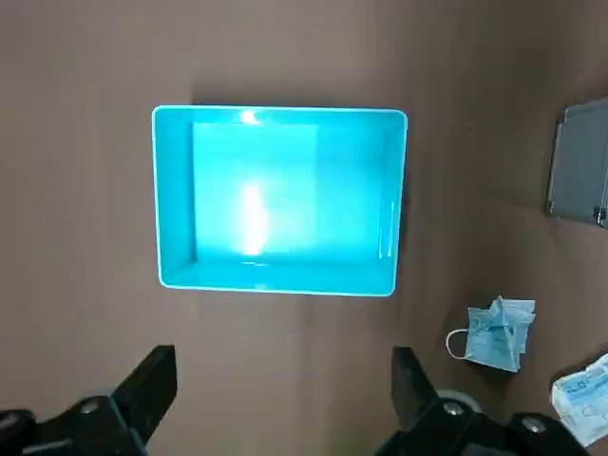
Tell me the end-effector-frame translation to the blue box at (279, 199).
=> 39 mm left; 50 mm up; 428 mm forward
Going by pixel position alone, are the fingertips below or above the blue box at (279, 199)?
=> below
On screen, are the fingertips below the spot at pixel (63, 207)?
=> yes
